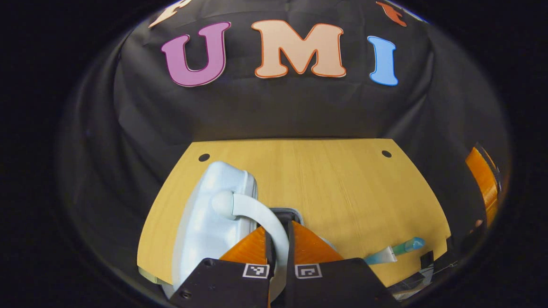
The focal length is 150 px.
How much distance separates the camera from the wooden table at pixel (340, 187)?
=> 17.9 inches
I'd like the distance from the camera to the spot at pixel (332, 120).
=> 24.4 inches
How far does the camera sit from the spot at pixel (170, 78)?
=> 17.6 inches
distance from the spot at pixel (170, 78) to the wooden table at pixel (340, 187)?
=> 32.3 inches
For this image, determine the depth of the spot at pixel (380, 196).
=> 15.9 inches
Length of the straight line joining the spot at pixel (317, 60) and the spot at pixel (310, 177)?
=> 19.0 inches
how far away is the spot at pixel (298, 189) from the spot at pixel (380, 196)
=> 11.5 inches
Along the viewing direction, how far away is the spot at pixel (345, 199)?
=> 16.3 inches
